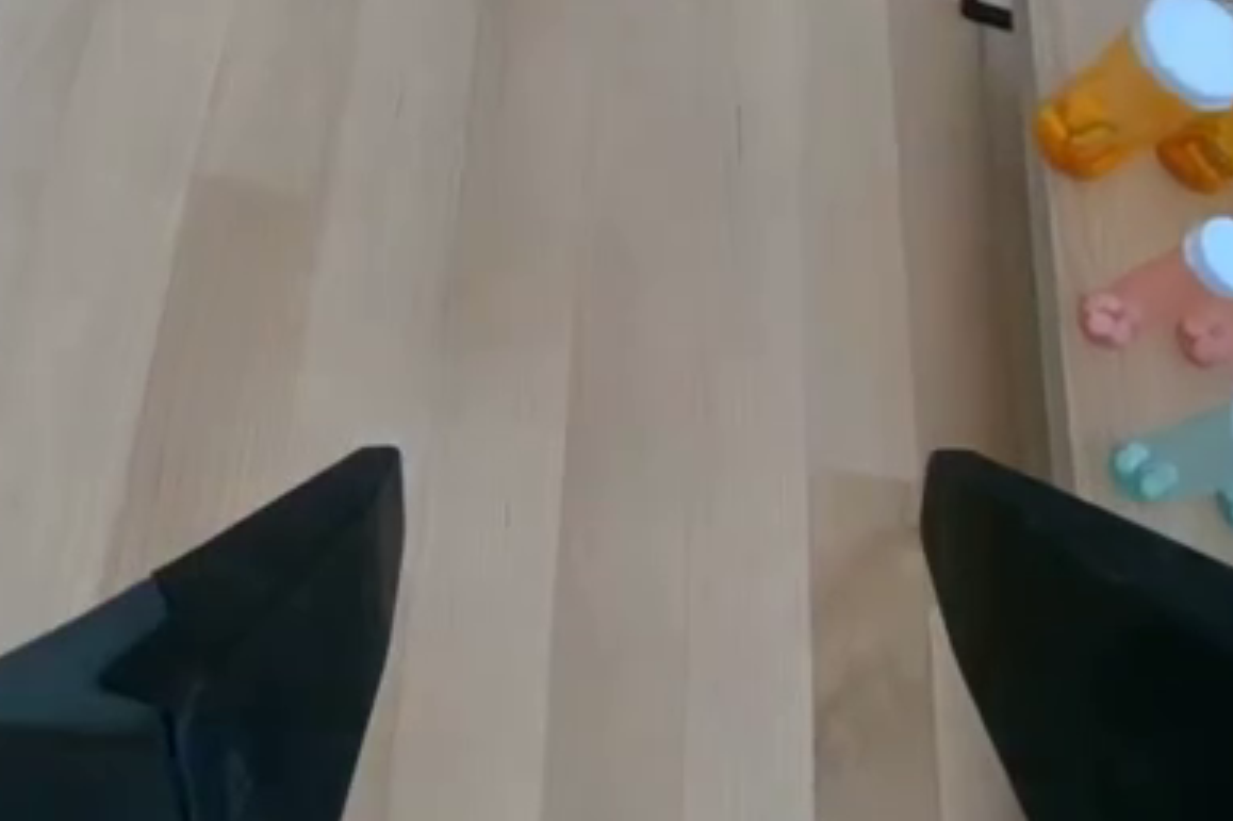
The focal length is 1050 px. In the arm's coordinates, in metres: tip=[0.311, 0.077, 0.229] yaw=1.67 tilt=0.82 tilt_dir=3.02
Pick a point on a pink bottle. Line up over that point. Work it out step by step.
Pink bottle: pixel (1209, 269)
Going straight down, the gripper lands at: (413, 712)
Offset right in the picture ~ 0.237 m
Offset up in the picture ~ 0.132 m
Picture right, in the arm's axes = (cos(yaw), sin(yaw)) = (cos(1.67), sin(1.67)) = (-0.099, 0.995)
Picture up, in the arm's axes = (-sin(yaw), cos(yaw)) = (-0.995, -0.099)
Move = offset right * picture right + offset up * picture up = 0.237 * (-0.099, 0.995) + 0.132 * (-0.995, -0.099) = (-0.155, 0.223) m
New position = tip + move = (0.311, 0.077) + (-0.155, 0.223) = (0.156, 0.300) m
Length of the move = sqrt((-0.155)**2 + 0.223**2) = 0.272 m
Lined up before the move (within 0.02 m)? 0.272 >= 0.02, so no
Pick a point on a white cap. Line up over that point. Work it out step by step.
White cap: pixel (1193, 46)
Going straight down, the gripper lands at: (413, 712)
Offset right in the picture ~ 0.247 m
Offset up in the picture ~ 0.216 m
Picture right, in the arm's axes = (cos(yaw), sin(yaw)) = (cos(1.67), sin(1.67)) = (-0.099, 0.995)
Picture up, in the arm's axes = (-sin(yaw), cos(yaw)) = (-0.995, -0.099)
Move = offset right * picture right + offset up * picture up = 0.247 * (-0.099, 0.995) + 0.216 * (-0.995, -0.099) = (-0.239, 0.224) m
New position = tip + move = (0.311, 0.077) + (-0.239, 0.224) = (0.072, 0.301) m
Length of the move = sqrt((-0.239)**2 + 0.224**2) = 0.328 m
Lined up before the move (within 0.02 m)? 0.328 >= 0.02, so no
